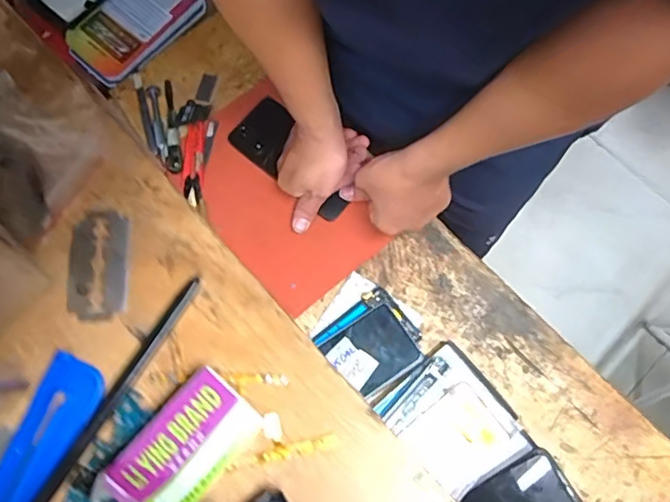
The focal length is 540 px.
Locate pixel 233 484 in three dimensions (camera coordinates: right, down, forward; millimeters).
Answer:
(-35, 79, 181)

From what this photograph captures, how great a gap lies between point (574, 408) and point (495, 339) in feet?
0.344

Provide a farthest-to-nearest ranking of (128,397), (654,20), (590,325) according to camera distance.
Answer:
(590,325) > (654,20) > (128,397)

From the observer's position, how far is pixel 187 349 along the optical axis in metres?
0.193

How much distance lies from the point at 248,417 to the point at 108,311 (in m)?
0.065

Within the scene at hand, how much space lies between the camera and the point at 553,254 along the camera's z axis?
1.361 meters

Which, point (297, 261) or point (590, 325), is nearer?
point (297, 261)

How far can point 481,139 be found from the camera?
0.430 meters

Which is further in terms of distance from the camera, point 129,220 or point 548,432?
point 548,432

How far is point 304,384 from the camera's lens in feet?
0.636

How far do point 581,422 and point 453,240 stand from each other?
0.760 feet

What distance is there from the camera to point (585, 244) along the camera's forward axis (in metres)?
1.370

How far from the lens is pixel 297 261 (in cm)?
60.4

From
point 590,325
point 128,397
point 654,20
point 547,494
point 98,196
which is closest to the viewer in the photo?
point 128,397

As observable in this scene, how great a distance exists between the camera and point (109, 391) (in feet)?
0.611

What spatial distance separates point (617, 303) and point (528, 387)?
90.5 cm

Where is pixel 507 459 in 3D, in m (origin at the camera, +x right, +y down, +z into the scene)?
(0.170, 0.206, 0.547)

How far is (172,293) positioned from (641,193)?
1.460 meters

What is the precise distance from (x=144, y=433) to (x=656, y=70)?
1.142 feet

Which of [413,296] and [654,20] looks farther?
[413,296]

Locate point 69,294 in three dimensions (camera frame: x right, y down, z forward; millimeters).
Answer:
(-99, 16, 195)

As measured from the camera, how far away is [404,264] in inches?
24.31

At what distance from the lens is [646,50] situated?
0.328m
